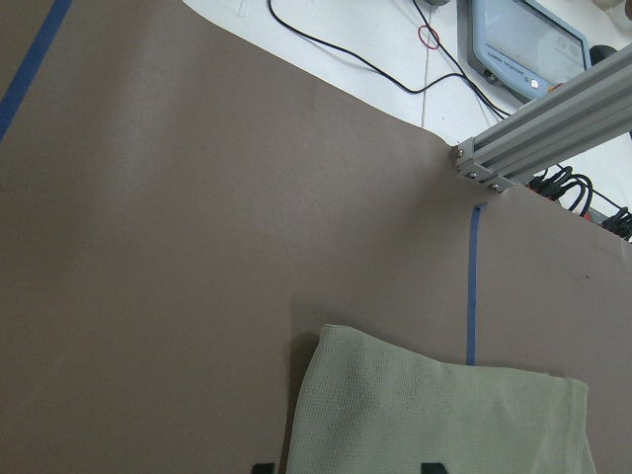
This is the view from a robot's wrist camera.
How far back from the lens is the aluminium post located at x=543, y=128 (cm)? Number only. 39.5
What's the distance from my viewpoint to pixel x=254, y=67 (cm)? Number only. 38.9
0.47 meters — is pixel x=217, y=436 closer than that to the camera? Yes
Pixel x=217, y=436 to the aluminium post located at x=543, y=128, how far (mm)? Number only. 355
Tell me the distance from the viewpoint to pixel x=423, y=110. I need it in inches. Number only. 25.4
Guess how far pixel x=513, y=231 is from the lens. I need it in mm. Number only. 497
